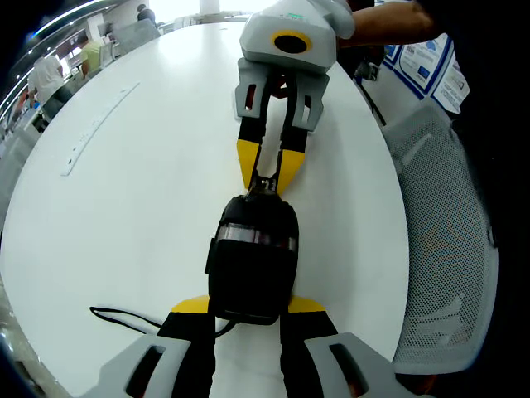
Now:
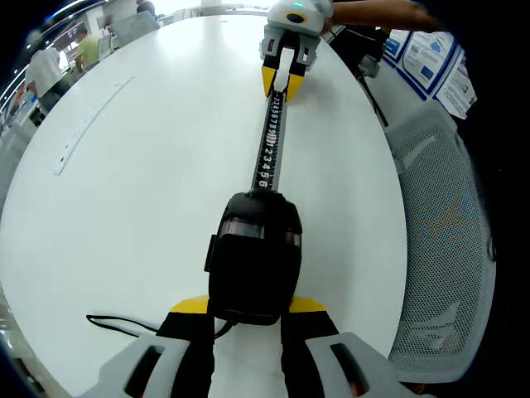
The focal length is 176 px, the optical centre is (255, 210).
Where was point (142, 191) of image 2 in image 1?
[147, 193]
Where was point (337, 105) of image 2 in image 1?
[334, 108]
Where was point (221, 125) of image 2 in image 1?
[222, 130]
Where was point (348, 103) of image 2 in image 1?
[345, 106]
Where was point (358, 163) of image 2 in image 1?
[355, 163]
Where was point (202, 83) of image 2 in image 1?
[203, 90]
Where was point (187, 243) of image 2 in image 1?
[190, 241]
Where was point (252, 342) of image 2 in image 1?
[253, 338]
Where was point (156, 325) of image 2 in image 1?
[160, 321]
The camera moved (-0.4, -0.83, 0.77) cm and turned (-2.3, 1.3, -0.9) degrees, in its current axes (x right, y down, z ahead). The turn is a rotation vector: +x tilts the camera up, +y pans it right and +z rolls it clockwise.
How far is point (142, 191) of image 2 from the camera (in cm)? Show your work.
Same point in image 1: (147, 193)
Lens distortion: too large to triangulate
Depth ≈ 17.4 cm
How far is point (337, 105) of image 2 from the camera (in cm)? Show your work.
Same point in image 1: (334, 108)
Lens distortion: too large to triangulate
Depth ≈ 25.5 cm
